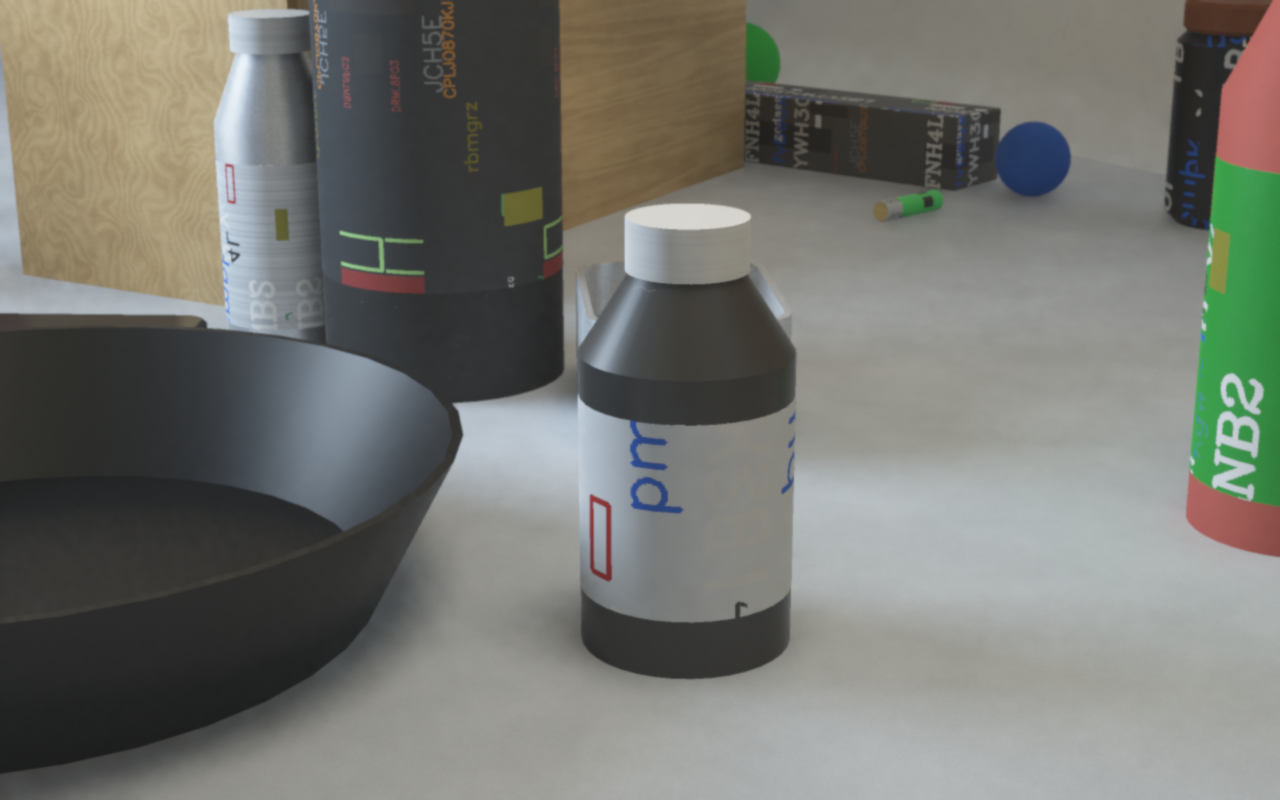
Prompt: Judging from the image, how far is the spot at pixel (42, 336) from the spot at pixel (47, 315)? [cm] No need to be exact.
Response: Roughly 17cm

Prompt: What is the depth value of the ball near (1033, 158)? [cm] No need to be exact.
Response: Roughly 102cm

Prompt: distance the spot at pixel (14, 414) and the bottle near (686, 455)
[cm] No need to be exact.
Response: Roughly 25cm

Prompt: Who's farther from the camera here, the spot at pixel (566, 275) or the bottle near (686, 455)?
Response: The spot at pixel (566, 275)

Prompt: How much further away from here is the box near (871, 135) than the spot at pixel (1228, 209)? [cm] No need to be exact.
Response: Roughly 55cm

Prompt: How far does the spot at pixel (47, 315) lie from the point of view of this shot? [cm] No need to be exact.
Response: Roughly 77cm

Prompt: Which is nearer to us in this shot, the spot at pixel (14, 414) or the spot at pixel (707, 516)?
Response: The spot at pixel (707, 516)

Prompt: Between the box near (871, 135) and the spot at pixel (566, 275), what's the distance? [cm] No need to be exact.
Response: Roughly 28cm

